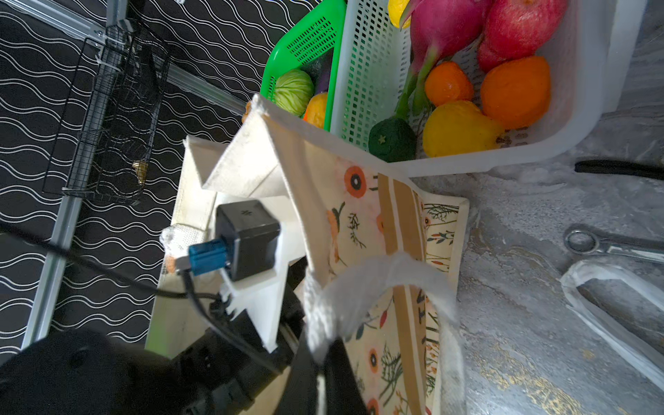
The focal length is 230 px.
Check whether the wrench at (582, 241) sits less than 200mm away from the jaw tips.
no
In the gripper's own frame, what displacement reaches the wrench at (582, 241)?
252mm right, then 43mm down, then 117mm forward
